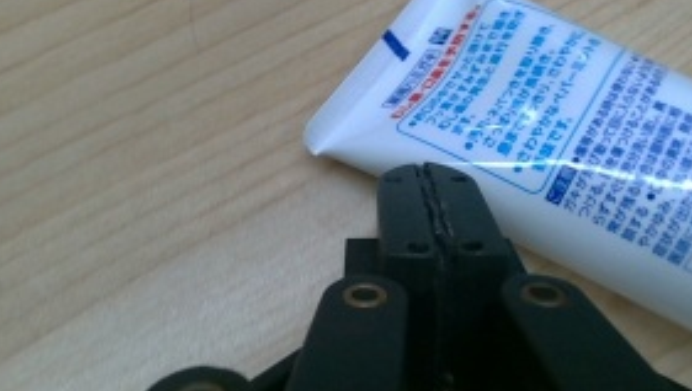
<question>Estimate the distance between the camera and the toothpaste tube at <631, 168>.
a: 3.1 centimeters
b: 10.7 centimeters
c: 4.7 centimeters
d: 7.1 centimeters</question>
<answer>b</answer>
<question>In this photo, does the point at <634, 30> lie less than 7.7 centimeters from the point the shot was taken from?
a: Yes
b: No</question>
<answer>b</answer>
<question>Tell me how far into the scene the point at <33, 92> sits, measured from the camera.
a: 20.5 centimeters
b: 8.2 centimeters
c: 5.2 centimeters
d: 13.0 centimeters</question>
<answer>d</answer>
